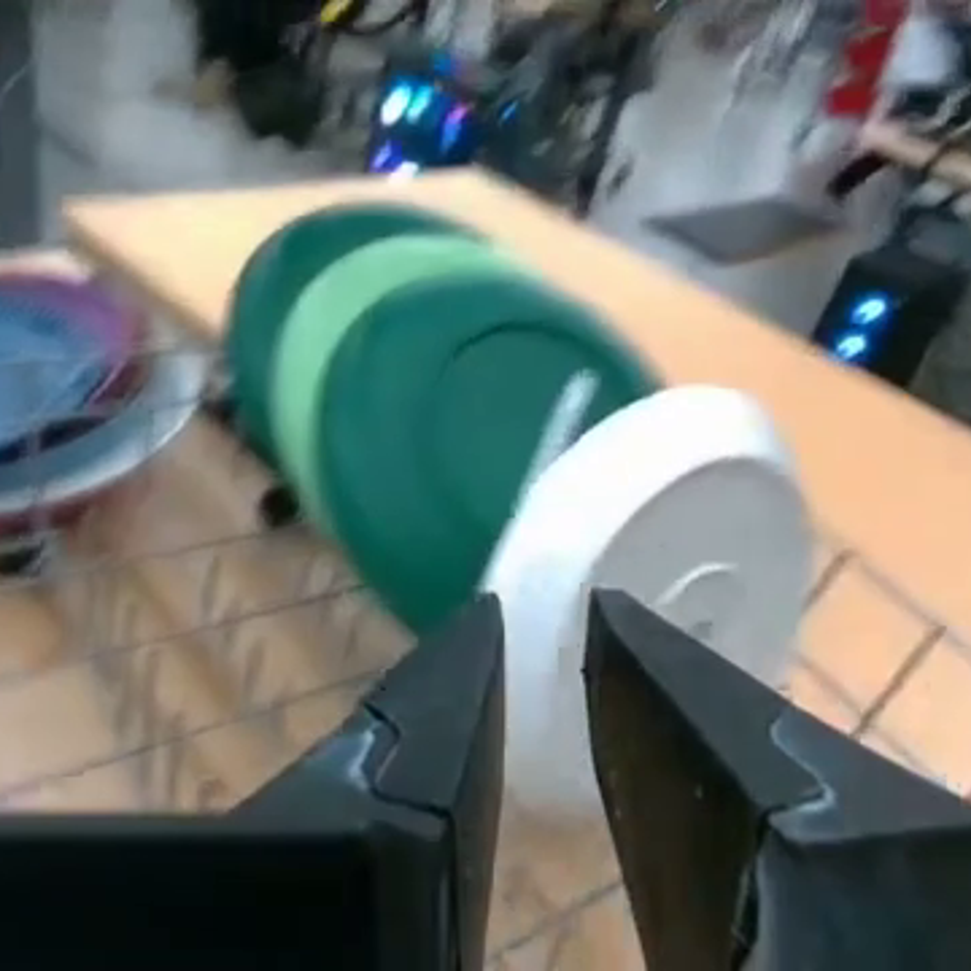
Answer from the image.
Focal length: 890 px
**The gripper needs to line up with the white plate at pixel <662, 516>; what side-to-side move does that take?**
7.0 cm to the right

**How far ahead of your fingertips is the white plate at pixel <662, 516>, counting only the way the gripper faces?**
~25.1 cm

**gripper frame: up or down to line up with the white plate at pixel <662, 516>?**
down

